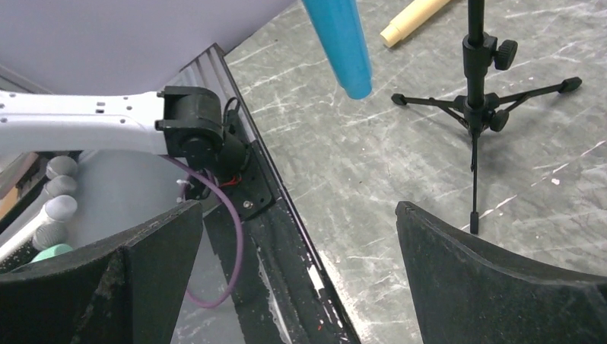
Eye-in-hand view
the tripod legs located at (483, 111) depth (from camera) - 313 mm
point (564, 140) or point (477, 37) in front - point (477, 37)
relative depth point (71, 204) wrt point (418, 202) - 255 mm
point (67, 116) distance from viewpoint - 353 mm
camera-nearest of point (203, 195) and point (581, 48) - point (581, 48)
